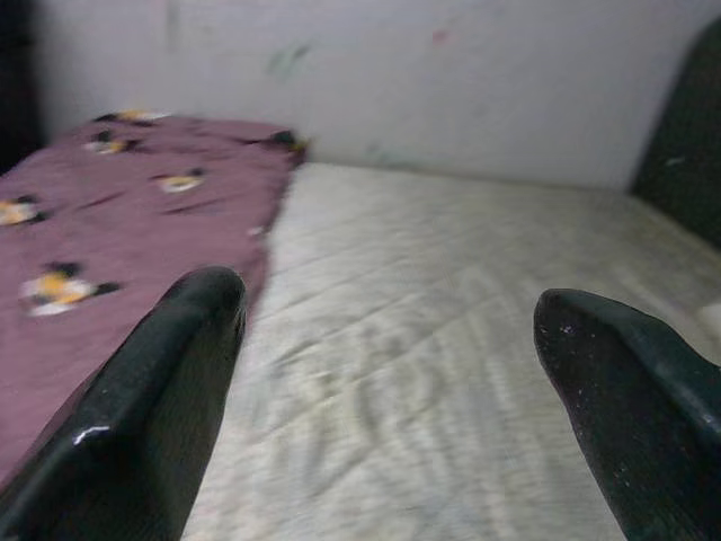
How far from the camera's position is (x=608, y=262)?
40.30 inches

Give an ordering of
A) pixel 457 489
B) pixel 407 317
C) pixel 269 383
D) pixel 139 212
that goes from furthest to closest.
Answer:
pixel 139 212 > pixel 407 317 > pixel 269 383 > pixel 457 489

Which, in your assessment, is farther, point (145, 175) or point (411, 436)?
point (145, 175)

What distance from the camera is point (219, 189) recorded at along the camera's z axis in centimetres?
101.7

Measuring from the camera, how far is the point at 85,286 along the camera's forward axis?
69.0 centimetres

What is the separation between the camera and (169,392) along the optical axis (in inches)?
2.49

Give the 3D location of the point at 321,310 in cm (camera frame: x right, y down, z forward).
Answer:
(-6.7, 6.1, 73.9)

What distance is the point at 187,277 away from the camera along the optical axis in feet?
0.301

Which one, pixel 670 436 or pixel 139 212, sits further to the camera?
pixel 139 212

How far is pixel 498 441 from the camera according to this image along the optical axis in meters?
0.554

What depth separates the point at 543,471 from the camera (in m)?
0.524

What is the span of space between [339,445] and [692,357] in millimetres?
500

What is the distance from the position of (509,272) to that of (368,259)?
286mm

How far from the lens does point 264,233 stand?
0.907 meters

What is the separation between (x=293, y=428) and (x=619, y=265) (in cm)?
82.6

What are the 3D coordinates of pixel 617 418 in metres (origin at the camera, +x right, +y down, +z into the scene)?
(0.040, 0.023, 0.073)

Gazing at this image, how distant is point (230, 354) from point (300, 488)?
0.434 metres

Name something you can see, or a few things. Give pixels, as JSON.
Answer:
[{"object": "pink blanket", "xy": [101, 260]}]
